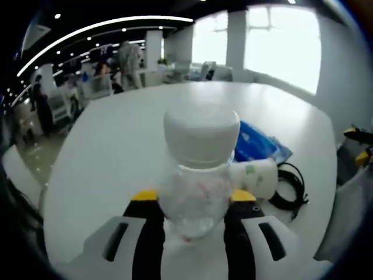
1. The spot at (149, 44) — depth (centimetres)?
The depth is 398.2 centimetres.
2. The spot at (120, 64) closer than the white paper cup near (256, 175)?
Nope
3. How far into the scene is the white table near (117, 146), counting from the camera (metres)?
About 0.296 metres.
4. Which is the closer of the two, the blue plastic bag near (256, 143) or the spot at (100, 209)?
The spot at (100, 209) is nearer the lens.
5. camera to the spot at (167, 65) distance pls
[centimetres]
Somewhere near 300.7 centimetres.
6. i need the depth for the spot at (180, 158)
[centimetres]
I'd say 6.6 centimetres.
